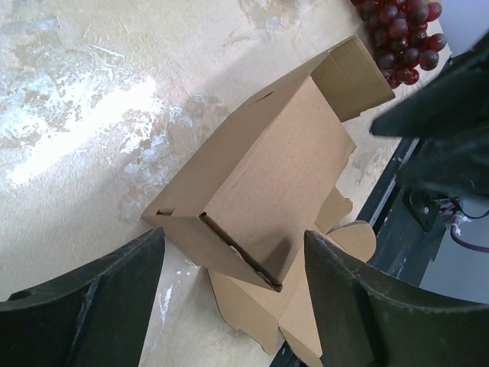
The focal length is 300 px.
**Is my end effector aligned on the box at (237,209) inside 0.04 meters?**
yes

